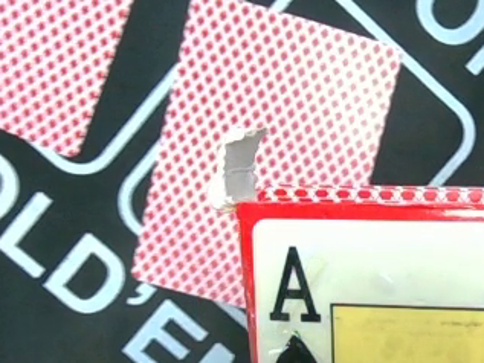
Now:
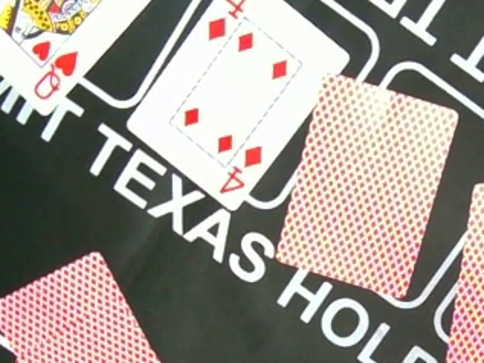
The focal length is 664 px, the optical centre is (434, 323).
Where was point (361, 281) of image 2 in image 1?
[7, 122]
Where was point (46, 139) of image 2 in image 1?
out of view
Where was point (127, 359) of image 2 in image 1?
out of view
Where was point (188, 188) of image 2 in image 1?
out of view
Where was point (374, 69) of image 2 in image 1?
out of view
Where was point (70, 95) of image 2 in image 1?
out of view
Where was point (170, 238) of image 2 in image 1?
out of view
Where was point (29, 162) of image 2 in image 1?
out of view
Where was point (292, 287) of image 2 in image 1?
out of view
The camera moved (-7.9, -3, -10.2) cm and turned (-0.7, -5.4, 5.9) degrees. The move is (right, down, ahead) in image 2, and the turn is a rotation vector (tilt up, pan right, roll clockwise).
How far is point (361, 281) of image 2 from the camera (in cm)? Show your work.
In image 1: (7, 122)
Lens distortion: too large to triangulate
Depth: about 30.6 cm
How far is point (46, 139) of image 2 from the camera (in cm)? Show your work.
In image 1: out of view, so can't triangulate
Depth: about 30.1 cm
